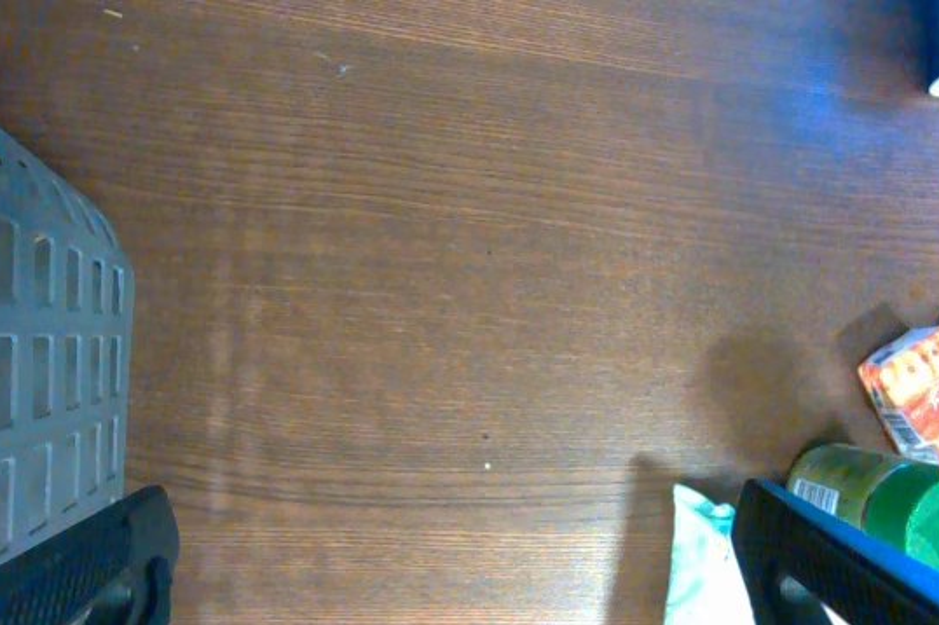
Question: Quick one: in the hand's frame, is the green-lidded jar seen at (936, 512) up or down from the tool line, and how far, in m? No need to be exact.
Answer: Move 0.13 m down.

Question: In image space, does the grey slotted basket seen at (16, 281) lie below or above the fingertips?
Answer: The grey slotted basket seen at (16, 281) appears above the fingertips in the photo.

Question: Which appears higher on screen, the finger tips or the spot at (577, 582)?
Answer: The finger tips are higher in the camera image.

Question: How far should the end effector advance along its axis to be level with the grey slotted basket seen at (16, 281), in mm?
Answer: About 97 mm.

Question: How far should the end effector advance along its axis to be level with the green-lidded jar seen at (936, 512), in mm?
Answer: About 129 mm.

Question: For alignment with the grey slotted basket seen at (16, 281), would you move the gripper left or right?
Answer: Left, no doubt.

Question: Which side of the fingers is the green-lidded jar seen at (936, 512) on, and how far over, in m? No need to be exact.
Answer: I'd say 0.23 m right.

